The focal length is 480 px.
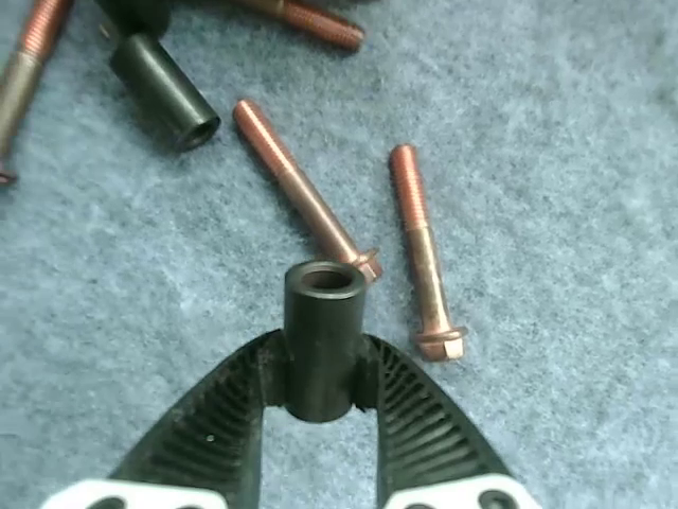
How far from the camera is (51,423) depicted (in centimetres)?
16.1

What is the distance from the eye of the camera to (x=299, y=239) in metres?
0.169

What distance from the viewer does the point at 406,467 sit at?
0.269 feet

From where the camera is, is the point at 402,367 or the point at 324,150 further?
the point at 324,150

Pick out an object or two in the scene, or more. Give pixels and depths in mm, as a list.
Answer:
- black sleeve (323,309): 99 mm
- table (550,127): 178 mm

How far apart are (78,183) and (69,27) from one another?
0.054 meters

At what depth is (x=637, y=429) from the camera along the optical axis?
18.0 cm

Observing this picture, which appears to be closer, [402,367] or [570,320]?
[402,367]

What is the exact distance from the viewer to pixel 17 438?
15.9cm

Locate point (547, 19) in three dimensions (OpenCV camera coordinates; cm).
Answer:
(7.3, -8.7, 17.8)

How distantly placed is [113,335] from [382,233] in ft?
0.324

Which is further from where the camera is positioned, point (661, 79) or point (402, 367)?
point (661, 79)

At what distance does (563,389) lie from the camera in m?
0.178

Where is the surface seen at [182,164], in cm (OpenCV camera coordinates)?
(-5.8, -3.1, 16.6)

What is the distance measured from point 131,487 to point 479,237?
0.137 meters

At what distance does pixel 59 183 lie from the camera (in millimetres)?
162

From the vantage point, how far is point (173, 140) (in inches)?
6.10

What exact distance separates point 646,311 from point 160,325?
17.8 centimetres
